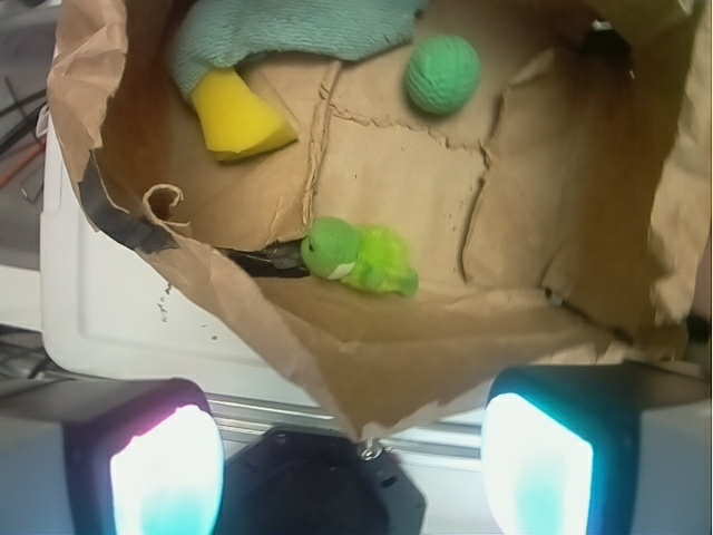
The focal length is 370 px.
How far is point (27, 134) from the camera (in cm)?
21.8
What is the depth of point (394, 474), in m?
0.229
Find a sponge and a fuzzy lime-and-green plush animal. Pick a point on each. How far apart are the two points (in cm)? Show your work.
Sponge: pixel (241, 127), depth ≈ 19.5 cm
Fuzzy lime-and-green plush animal: pixel (364, 256), depth ≈ 20.5 cm
Difference across the image ≈ 9.6 cm
Depth difference = 20.5 - 19.5 = 1.0 cm
Total distance = √(difference across the image² + depth difference²) = √(9.6² + 1.0²) = 9.7 cm
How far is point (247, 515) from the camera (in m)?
0.217
